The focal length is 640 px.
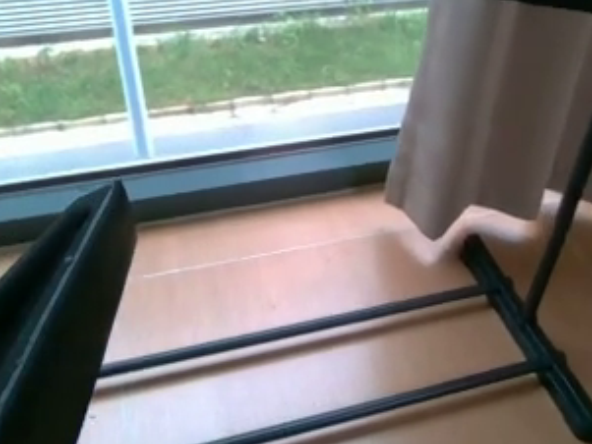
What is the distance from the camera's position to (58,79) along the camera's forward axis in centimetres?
119.0

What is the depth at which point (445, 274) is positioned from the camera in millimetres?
1226

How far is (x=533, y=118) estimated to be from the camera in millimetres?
1115

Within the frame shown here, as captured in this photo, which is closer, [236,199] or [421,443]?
[421,443]

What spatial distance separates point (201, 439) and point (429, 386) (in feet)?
1.242

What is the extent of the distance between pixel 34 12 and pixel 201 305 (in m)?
0.592

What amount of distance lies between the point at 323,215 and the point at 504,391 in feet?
1.772

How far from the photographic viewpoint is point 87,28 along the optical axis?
116.6cm

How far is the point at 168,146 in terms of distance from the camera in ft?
4.317

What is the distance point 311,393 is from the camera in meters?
1.053

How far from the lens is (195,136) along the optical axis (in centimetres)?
132.0

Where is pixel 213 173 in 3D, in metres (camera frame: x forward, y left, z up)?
(1.367, 0.171, 0.101)

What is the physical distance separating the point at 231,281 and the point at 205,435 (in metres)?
0.341

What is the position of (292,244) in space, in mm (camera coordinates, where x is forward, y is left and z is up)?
(1340, 6, -47)

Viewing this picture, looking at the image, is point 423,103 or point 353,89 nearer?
point 423,103

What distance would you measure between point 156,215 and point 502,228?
710 mm

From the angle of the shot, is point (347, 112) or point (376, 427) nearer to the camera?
point (376, 427)

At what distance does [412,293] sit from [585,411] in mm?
371

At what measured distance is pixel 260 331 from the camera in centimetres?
115.7

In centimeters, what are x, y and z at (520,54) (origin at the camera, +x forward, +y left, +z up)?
(108.0, -38.4, 28.7)

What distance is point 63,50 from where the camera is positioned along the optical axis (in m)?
1.171
